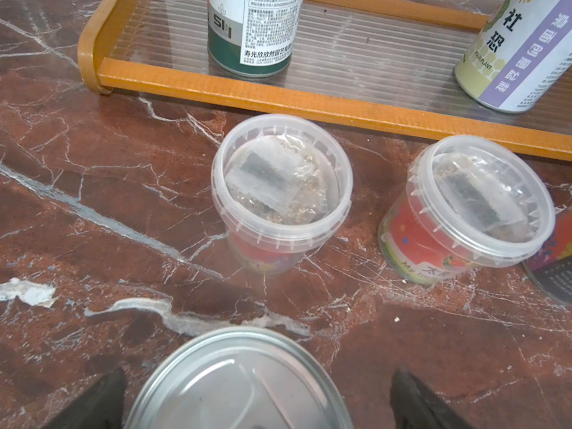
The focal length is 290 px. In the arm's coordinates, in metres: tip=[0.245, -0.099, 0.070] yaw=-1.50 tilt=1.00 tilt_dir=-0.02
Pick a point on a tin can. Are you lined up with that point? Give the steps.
Tin can: at (564, 4)
Going straight down, the gripper lands at: (238, 393)
Offset right in the image ~ 0.206 m
Offset up in the image ~ 0.214 m
Image right, in the arm's axes = (cos(yaw), sin(yaw)) = (cos(-1.50), sin(-1.50)) = (0.071, -0.997)
Image up, in the arm's axes = (-sin(yaw), cos(yaw)) = (0.997, 0.071)
Move = offset right * image right + offset up * image up = 0.206 * (0.071, -0.997) + 0.214 * (0.997, 0.071) = (0.228, -0.190) m
Goal = tip + move = (0.245, -0.099) + (0.228, -0.190) = (0.473, -0.289) m
Distance to move = sqrt(0.228**2 + (-0.190)**2) = 0.297 m
Lined up (within 0.02 m)? 0.297 >= 0.02, so no
